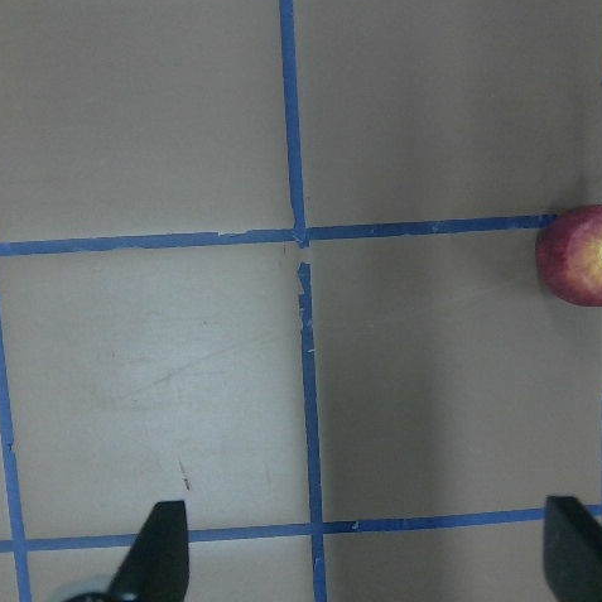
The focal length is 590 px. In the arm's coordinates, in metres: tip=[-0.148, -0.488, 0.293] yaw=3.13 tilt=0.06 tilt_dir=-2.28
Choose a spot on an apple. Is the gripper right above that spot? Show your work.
Apple: at (597, 264)
Spot straight below the gripper: (321, 348)
Error right in the picture ≈ 0.184 m
Error up in the picture ≈ 0.061 m
Picture right, in the arm's axes = (cos(yaw), sin(yaw)) = (cos(3.13), sin(3.13)) = (-1.000, 0.012)
Picture up, in the arm's axes = (-sin(yaw), cos(yaw)) = (-0.012, -1.000)
Move = error right × picture right + error up × picture up = 0.184 × (-1.000, 0.012) + 0.061 × (-0.012, -1.000) = (-0.185, -0.059) m
New position = tip + move = (-0.148, -0.488) + (-0.185, -0.059) = (-0.333, -0.547) m
Distance to move = √((-0.185)² + (-0.059)²) = 0.194 m
Lined up (within 0.02 m)? 0.194 ≥ 0.02, so no
